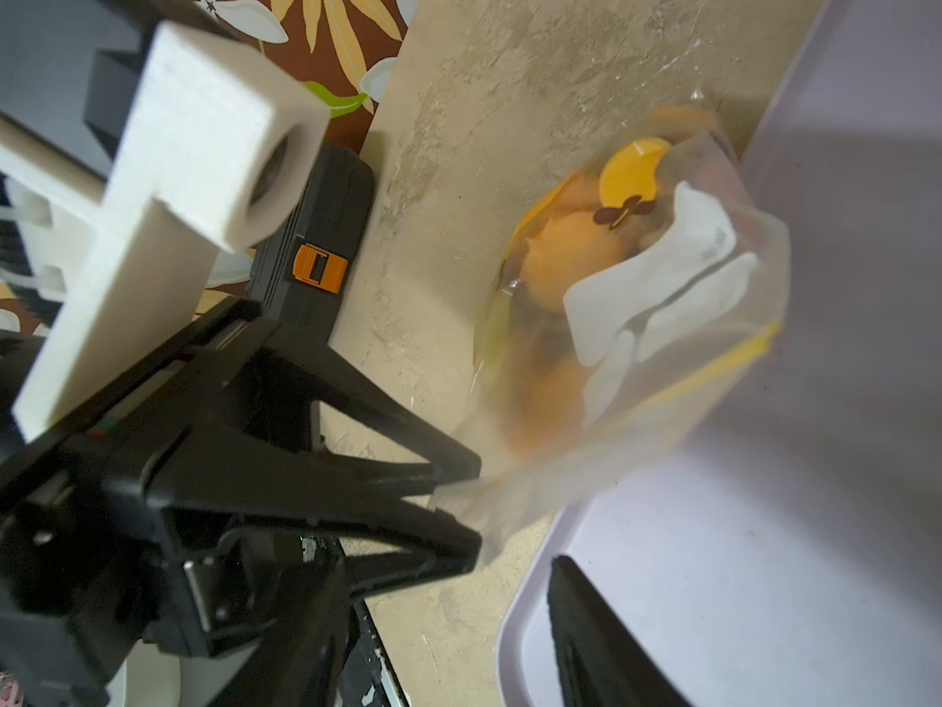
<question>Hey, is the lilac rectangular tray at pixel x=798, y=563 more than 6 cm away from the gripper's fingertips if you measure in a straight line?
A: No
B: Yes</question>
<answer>B</answer>
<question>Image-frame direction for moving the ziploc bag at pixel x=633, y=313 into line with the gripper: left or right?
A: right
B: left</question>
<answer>B</answer>
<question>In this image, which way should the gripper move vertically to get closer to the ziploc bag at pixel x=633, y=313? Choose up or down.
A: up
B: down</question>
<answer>A</answer>
